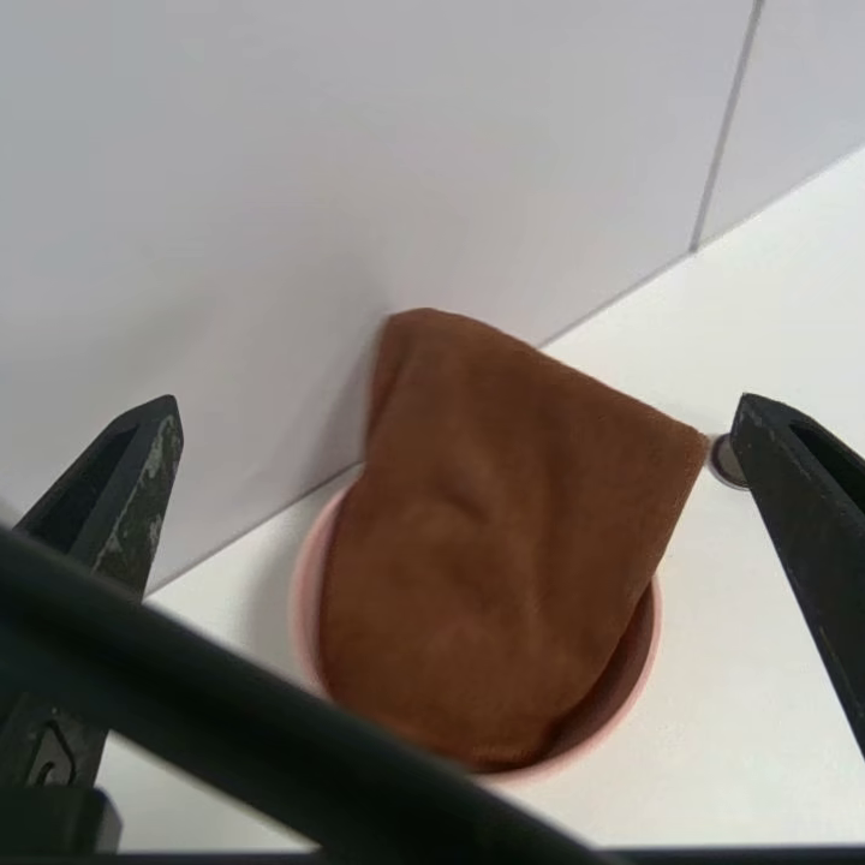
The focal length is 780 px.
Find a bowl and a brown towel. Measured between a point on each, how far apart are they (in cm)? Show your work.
Bowl: at (607, 704), depth ≈ 30.6 cm
Brown towel: at (522, 488), depth ≈ 33.5 cm
Offset across the image ≈ 8.9 cm
Depth offset = 33.5 - 30.6 = 2.9 cm
Straight-line distance = sqrt(offset across the image^2 + depth offset^2) = sqrt(8.9^2 + 2.9^2) = 9.4 cm
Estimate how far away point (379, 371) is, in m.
0.38
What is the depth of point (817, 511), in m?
0.10
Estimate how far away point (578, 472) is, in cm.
32.8
